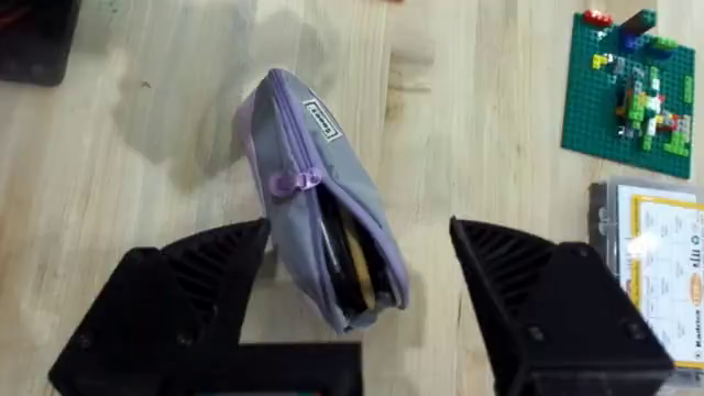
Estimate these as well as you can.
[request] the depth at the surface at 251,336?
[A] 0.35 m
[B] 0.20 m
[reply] A
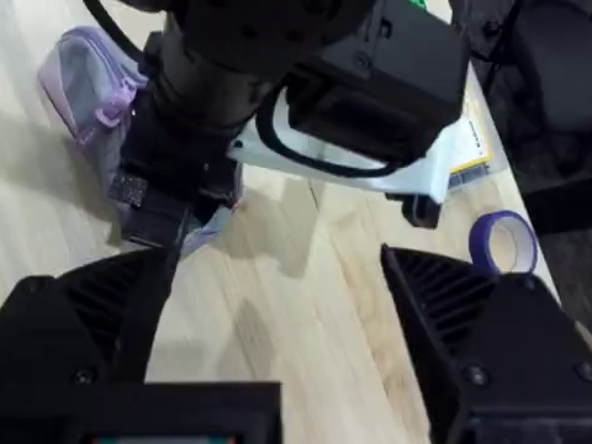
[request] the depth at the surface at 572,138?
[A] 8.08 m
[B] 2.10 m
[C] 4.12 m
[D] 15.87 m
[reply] B
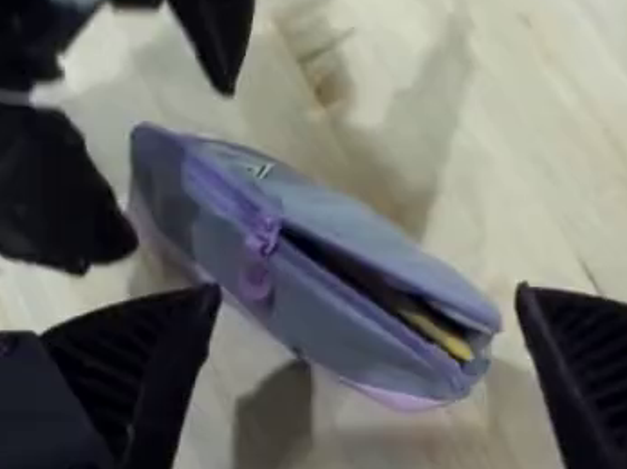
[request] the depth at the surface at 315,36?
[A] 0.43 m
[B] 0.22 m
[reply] A
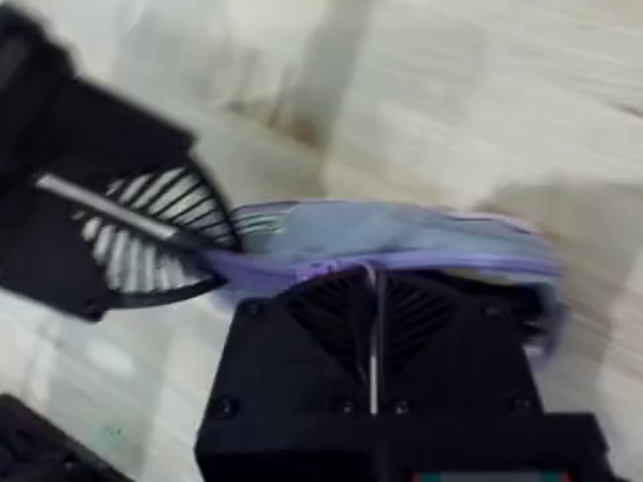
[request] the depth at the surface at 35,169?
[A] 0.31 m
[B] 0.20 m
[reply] B
